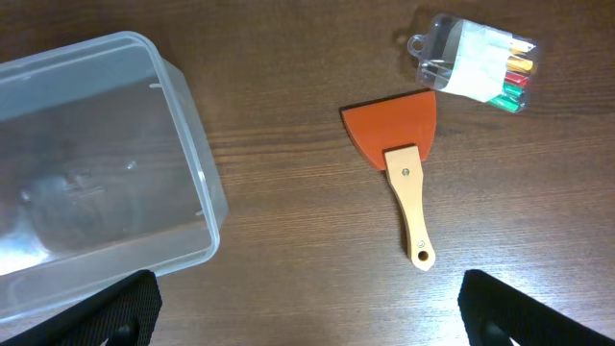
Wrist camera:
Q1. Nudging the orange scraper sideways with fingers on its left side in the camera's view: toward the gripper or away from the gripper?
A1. away from the gripper

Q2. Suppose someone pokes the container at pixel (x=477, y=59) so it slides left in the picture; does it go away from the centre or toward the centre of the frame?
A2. toward the centre

